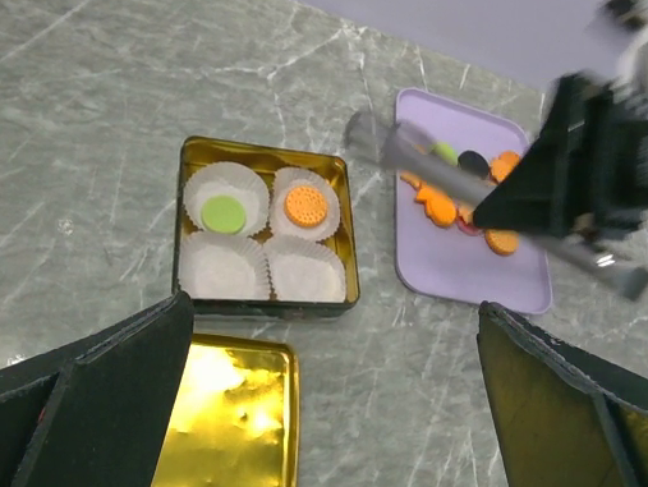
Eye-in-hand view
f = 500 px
Q: What's the depth of the orange cookie near (306, 206) in this frame?
A: 54.7 centimetres
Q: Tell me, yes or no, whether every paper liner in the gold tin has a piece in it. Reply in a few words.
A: No, two are empty.
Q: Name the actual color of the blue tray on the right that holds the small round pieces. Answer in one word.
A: Purple
Q: Along the viewing direction, how far away is the green cookie near (223, 212)?
A: 51.2 centimetres
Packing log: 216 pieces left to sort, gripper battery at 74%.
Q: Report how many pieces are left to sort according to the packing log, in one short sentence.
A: There are 216 pieces left to sort.
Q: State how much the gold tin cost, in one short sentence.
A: I can't tell the tin's price from the photo.
